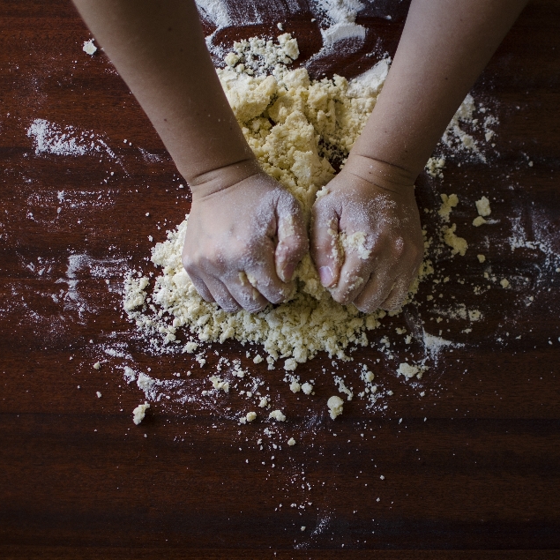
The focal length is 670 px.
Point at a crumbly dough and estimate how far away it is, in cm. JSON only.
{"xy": [302, 168], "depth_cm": 46.6}
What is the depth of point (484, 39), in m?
0.417
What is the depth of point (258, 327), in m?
0.478
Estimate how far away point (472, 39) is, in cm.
41.7
